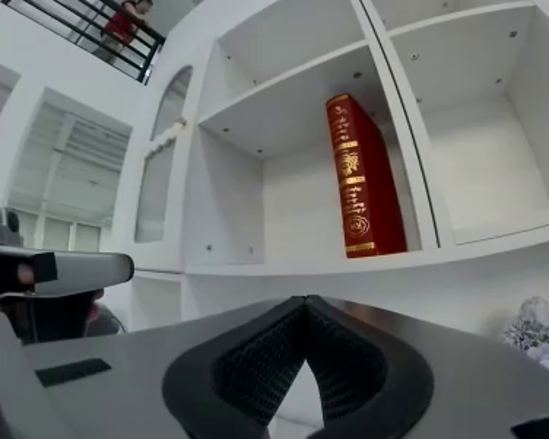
If you measured straight from the surface at [183, 212] to the surface at [428, 283] with a ruler, what would you get? Answer: about 49.3 cm
If you measured straight from the surface at [219, 279] to the surface at [419, 115] with a ruler, what would you get? Answer: about 45.5 cm
If you measured straight from the surface at [485, 207] to the surface at [213, 60] with a ruler, what would you get? Answer: about 74.9 cm
Quick one: depth of the surface at [390, 301]? Answer: about 40.2 cm
Could you check if the surface at [219, 279] is closer to the camera than 80 cm? Answer: yes
What's the distance to the surface at [428, 283] from the camera position? Answer: about 36.2 cm
What depth would a depth sensor at the camera report for the surface at [419, 115]? Answer: about 20.1 cm
What is the depth value of the surface at [485, 207]? Answer: about 31.0 cm
